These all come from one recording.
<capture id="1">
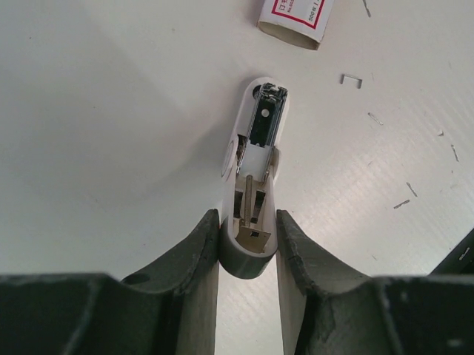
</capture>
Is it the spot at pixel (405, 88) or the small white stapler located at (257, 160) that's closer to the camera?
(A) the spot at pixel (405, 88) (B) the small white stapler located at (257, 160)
B
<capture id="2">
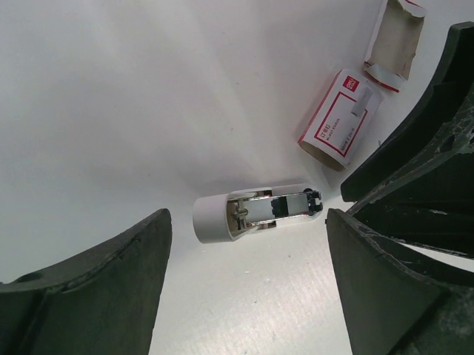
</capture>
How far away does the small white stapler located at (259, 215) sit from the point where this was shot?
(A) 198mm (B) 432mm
A
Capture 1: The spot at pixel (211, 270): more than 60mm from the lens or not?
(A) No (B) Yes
B
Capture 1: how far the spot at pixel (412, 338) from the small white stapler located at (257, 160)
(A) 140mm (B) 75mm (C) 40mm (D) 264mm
A
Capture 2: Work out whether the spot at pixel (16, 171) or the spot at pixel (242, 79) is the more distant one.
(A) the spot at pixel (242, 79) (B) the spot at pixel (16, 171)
A
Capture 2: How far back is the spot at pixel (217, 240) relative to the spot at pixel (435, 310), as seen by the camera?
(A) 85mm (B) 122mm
A
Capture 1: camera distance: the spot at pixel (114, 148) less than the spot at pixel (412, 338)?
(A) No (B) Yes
A
